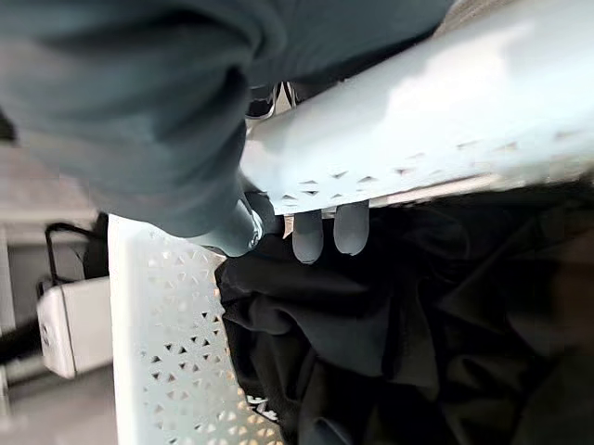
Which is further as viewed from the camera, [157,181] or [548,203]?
[548,203]

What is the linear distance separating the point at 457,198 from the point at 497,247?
0.093ft

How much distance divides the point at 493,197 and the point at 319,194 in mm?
90

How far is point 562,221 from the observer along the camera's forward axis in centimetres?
12.3

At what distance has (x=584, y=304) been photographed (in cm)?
12.5

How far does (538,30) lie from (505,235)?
0.353 ft

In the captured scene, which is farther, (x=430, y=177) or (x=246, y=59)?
(x=430, y=177)

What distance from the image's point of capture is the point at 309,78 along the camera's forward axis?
74mm

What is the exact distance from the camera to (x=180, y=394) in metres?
0.205

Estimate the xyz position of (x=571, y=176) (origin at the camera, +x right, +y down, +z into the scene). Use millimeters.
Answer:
(107, -22, 108)

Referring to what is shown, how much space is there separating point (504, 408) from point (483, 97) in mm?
150

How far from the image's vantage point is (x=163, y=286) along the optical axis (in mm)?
213

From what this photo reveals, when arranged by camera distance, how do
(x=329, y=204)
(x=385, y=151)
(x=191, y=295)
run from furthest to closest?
(x=191, y=295)
(x=329, y=204)
(x=385, y=151)

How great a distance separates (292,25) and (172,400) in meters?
0.226

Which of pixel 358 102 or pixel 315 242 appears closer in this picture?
pixel 358 102

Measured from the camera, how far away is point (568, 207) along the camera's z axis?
122mm

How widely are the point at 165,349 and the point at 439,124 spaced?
206mm

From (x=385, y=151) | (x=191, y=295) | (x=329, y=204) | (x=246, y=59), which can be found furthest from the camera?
(x=191, y=295)

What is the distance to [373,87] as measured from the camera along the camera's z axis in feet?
0.231

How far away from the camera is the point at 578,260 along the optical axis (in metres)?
0.121

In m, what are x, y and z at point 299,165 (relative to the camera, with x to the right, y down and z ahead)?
(0.005, -0.022, 0.091)

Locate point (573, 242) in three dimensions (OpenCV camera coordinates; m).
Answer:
(0.120, 0.002, 0.120)

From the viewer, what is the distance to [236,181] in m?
0.079
